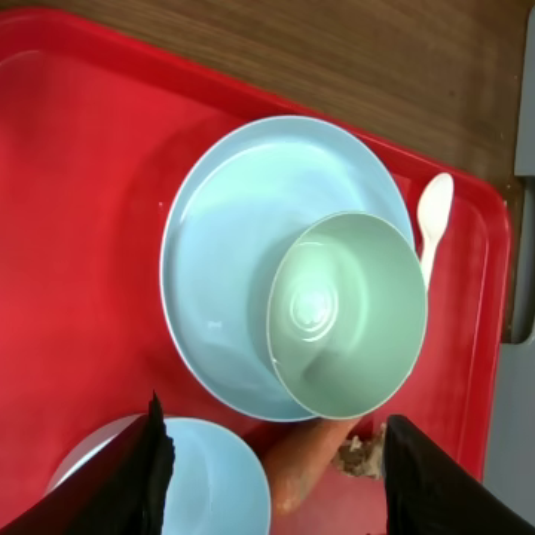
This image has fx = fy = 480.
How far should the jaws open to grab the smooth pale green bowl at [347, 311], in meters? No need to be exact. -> Maybe 0.10 meters.
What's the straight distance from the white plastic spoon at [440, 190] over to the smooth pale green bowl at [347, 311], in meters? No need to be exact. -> About 0.12 meters.
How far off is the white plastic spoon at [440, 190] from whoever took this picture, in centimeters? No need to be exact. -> The camera is 36 centimeters from the white plastic spoon at [440, 190].
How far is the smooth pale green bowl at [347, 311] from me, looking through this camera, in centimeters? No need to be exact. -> It's about 33 centimeters away.
